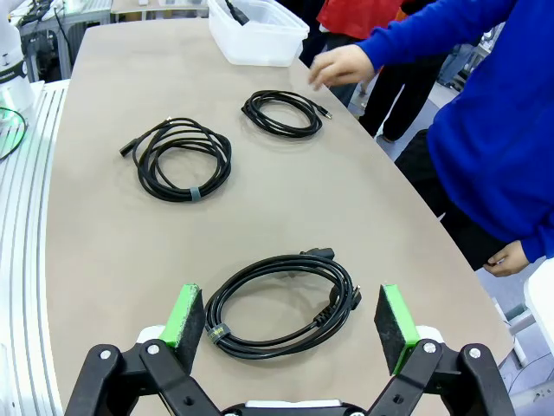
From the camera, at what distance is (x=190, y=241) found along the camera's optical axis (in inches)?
14.72

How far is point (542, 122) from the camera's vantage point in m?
0.401

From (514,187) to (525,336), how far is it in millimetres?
1611

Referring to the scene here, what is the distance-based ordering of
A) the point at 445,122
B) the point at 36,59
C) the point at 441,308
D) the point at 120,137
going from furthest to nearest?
the point at 36,59
the point at 445,122
the point at 120,137
the point at 441,308

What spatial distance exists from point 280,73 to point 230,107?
22.8 cm

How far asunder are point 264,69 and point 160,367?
29.36 inches

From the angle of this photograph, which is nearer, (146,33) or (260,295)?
(260,295)

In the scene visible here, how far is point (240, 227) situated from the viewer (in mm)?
404

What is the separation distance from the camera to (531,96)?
0.404 meters

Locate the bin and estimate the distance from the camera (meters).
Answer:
(260, 35), 0.633 meters

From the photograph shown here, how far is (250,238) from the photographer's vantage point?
39.6cm

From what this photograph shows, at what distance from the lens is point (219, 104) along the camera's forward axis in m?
0.572

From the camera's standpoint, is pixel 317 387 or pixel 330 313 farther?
pixel 330 313

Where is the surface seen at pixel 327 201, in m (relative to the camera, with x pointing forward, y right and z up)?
(0.469, 0.073, 0.025)

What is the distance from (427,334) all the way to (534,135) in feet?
1.810

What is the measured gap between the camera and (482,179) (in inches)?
21.69

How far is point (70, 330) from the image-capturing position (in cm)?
26.7

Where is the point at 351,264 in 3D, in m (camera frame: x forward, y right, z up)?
(0.406, 0.096, -0.061)
